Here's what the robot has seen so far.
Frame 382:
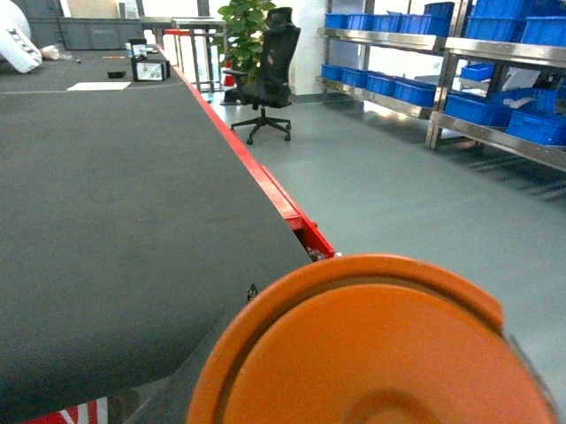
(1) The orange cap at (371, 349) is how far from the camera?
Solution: 7.2 centimeters
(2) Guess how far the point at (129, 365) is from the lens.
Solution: 37.7 centimeters
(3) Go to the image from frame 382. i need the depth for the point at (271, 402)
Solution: 6.8 centimeters
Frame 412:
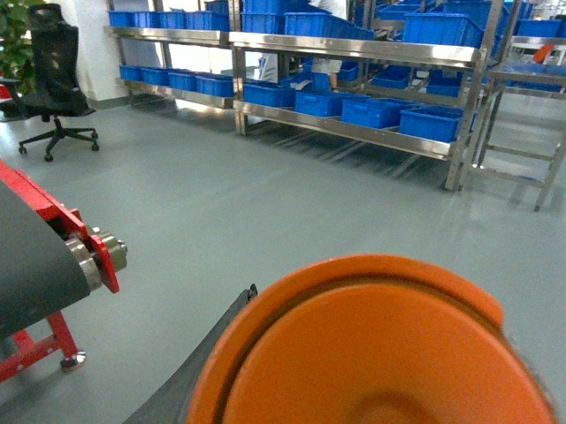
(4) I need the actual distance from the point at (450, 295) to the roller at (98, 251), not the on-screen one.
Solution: 54.6 centimeters
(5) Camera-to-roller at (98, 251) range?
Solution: 52.1 centimeters
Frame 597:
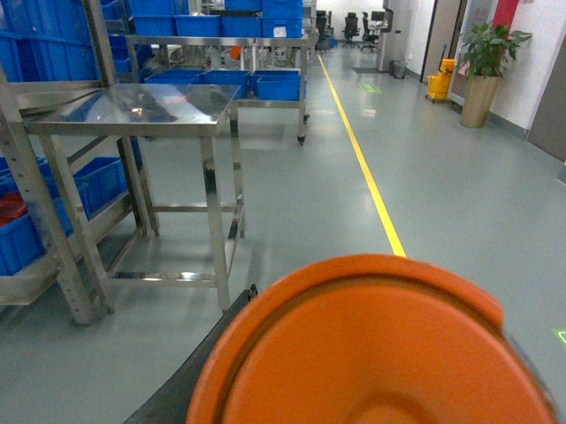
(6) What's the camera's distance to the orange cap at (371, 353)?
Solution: 9.1 centimeters
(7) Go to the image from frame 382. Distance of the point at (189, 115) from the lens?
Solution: 109.7 centimeters
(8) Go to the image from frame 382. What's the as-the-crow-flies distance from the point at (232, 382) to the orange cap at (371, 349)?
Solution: 2.9 centimeters
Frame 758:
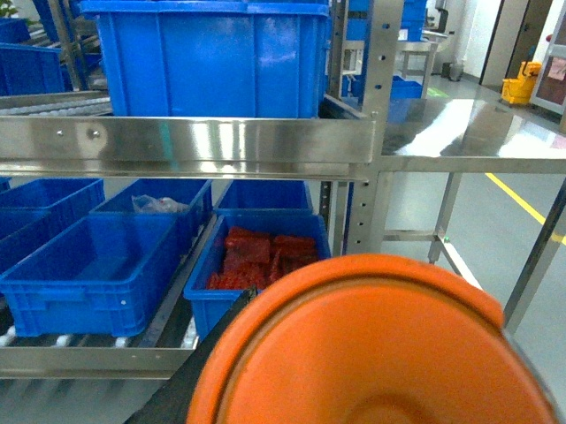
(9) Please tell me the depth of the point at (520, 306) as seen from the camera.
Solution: 105.4 centimeters
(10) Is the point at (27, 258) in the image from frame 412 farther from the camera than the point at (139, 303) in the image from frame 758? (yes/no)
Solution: no
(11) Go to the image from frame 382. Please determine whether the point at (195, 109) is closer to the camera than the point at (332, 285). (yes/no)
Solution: no
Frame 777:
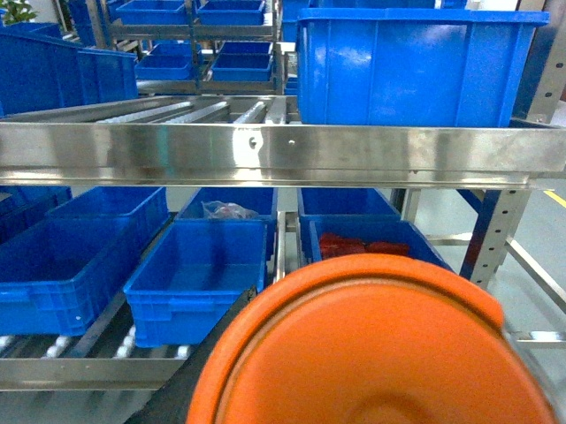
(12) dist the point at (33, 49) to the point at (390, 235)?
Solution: 109.0 centimeters
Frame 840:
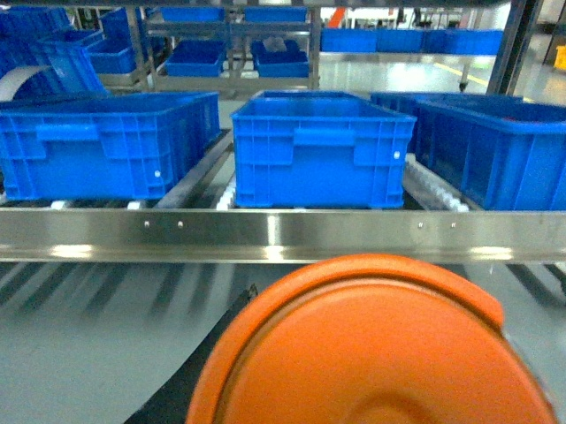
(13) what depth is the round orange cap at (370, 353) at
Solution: 7.7 centimeters
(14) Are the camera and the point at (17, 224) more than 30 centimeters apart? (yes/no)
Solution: yes
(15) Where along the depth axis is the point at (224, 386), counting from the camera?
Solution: 7.6 centimeters
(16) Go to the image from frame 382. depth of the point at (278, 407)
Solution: 6.8 centimeters
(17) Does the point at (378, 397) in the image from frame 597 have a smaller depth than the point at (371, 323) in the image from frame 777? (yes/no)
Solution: yes
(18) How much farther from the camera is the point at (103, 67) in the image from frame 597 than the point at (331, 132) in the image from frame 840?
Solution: 88.7 centimeters
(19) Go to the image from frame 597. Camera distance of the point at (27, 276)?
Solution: 111.2 centimeters
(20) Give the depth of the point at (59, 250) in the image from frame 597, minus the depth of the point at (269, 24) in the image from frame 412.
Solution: -148.2 centimeters
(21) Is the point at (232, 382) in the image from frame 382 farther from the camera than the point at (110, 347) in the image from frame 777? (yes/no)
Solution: no
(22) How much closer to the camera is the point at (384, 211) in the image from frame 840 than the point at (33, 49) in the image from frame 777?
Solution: 15.7 centimeters
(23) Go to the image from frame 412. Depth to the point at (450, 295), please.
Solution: 7.6 centimeters
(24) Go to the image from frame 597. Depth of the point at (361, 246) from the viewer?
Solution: 191.8 centimeters
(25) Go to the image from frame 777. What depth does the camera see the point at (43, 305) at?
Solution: 85.8 centimeters
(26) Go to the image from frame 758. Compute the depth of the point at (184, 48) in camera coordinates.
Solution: 51.4 centimeters
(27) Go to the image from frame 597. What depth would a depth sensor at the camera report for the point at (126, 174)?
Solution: 174.2 centimeters
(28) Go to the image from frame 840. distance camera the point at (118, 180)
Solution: 67.3 centimeters
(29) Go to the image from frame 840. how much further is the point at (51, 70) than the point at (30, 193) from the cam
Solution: 43.1 centimeters
